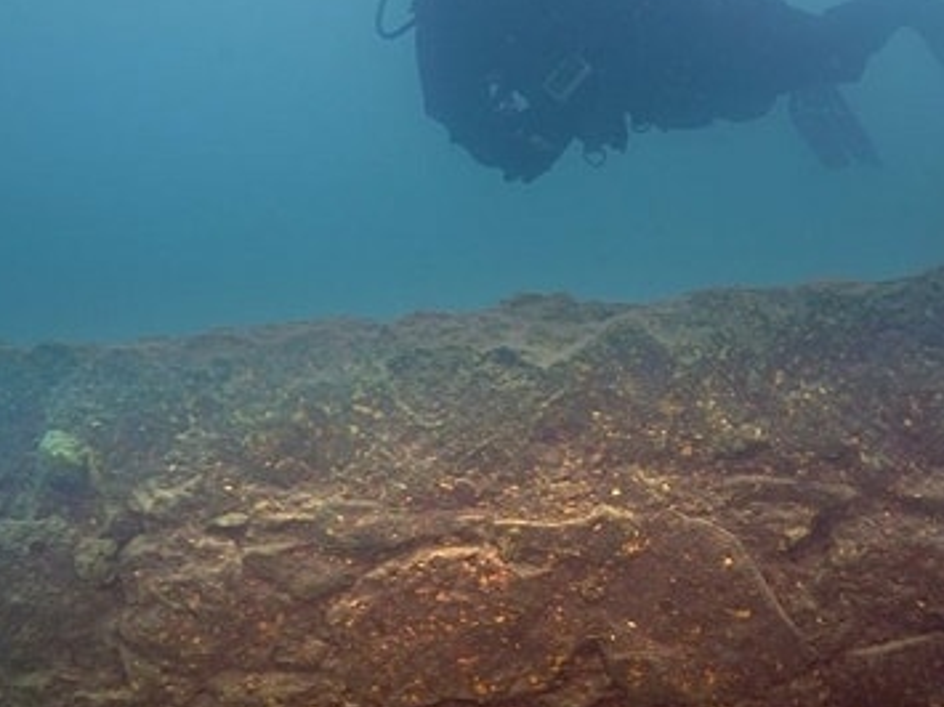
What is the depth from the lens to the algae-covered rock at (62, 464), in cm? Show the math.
Edge pixels: (65, 430), (65, 493)
Actual span parallel to the image plane ≈ 22.1 cm
Span in the image = 493 − 430 = 63 px
Focal length ≈ 910 px
Distance from the camera = focal length × actual span / span in the image = 910 × 22.1 / 63 = 319.2 cm
